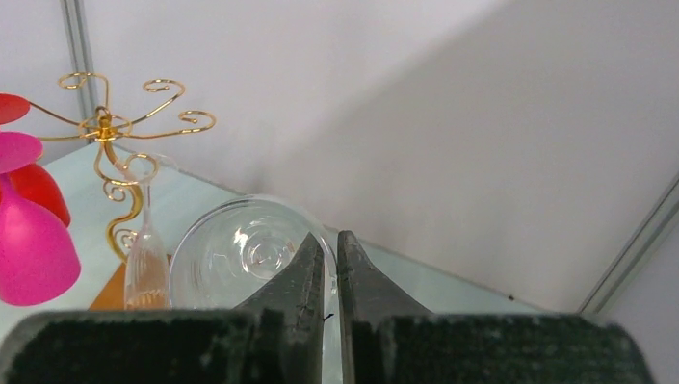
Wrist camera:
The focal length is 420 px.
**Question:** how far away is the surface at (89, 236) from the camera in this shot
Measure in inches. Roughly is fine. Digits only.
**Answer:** 30

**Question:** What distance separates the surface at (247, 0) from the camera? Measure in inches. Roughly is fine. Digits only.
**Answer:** 29

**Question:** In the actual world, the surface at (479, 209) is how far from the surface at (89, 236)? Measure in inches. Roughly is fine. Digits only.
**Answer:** 29

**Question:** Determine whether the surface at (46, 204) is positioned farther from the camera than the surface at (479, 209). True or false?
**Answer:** False

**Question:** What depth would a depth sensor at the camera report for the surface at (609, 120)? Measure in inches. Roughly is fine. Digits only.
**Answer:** 25

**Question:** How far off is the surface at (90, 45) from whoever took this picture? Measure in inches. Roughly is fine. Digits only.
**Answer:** 36

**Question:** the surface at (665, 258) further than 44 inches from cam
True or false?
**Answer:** False

